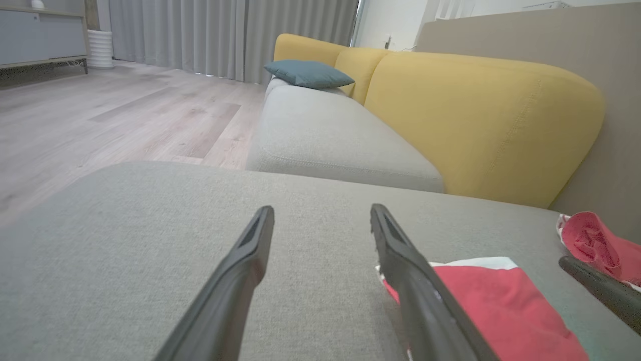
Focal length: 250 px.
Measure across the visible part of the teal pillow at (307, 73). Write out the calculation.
True size ~ 65.3 cm
Opposite edges: (264, 65), (353, 82)
Size in pixels = sqrt((353 - 264)**2 + (82 - 65)**2) = 91 px
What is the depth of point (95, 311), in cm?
18.0
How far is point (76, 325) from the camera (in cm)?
16.9
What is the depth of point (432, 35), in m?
1.483
